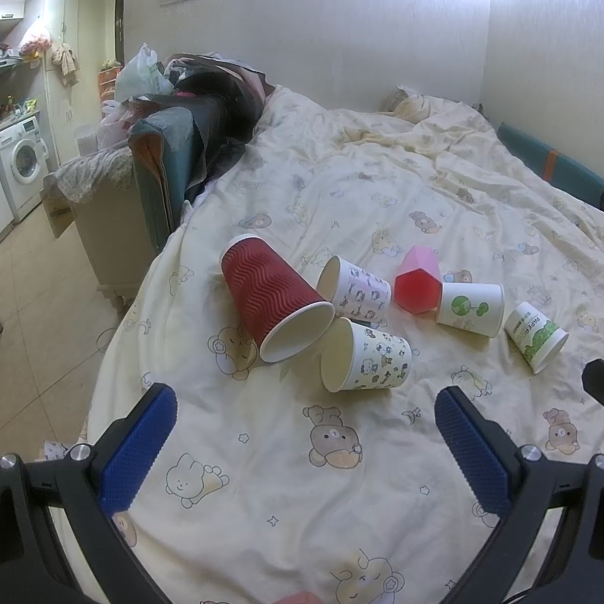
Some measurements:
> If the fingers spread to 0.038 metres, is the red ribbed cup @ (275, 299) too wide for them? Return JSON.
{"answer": true}
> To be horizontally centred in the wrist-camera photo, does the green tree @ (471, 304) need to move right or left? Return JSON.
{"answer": "left"}
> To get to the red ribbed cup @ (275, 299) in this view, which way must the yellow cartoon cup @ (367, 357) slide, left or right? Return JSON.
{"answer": "left"}
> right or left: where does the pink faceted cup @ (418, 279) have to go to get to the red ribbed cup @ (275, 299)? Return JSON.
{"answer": "left"}
